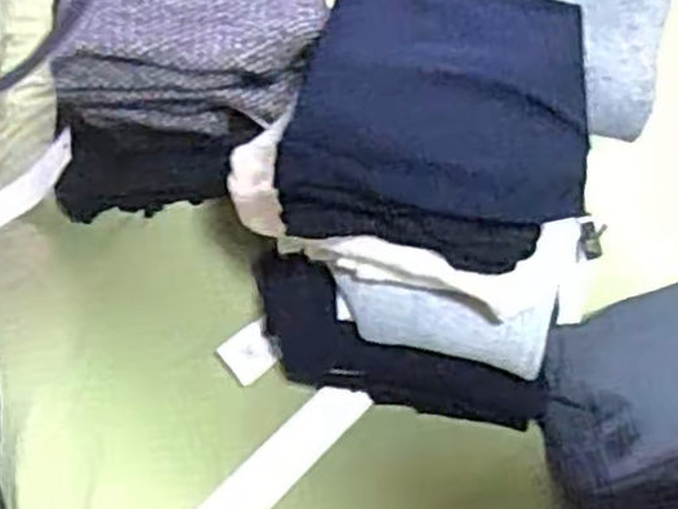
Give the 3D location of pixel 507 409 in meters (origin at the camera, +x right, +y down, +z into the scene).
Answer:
(0.164, 0.151, 0.905)

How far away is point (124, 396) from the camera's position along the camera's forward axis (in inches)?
34.60

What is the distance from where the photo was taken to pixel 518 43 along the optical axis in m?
0.76

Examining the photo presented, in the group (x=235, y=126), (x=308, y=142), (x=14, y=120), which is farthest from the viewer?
(x=14, y=120)

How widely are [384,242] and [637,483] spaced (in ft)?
1.10

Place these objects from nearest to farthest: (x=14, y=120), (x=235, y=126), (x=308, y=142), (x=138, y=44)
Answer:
(x=308, y=142) → (x=138, y=44) → (x=235, y=126) → (x=14, y=120)

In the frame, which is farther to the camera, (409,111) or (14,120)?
(14,120)

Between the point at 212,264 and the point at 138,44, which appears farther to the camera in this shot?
the point at 212,264

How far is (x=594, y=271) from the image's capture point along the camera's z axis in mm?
1031

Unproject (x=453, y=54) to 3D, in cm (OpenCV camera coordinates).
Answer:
(9.1, -16.1, 74.9)

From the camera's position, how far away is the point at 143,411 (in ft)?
2.89

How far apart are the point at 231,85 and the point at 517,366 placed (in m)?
0.35

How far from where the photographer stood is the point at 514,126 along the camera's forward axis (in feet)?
2.39

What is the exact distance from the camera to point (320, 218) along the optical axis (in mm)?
746

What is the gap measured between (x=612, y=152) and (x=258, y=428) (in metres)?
0.52

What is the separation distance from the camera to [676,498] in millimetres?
846

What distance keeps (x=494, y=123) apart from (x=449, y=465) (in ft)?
1.15

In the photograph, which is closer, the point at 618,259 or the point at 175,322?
the point at 175,322

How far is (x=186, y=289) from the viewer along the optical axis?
3.016 ft

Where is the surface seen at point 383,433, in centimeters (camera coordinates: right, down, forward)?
(4.3, 17.5, 90.2)

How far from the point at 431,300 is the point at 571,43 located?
248mm

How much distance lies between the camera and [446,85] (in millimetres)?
738

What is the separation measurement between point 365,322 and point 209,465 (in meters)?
0.21
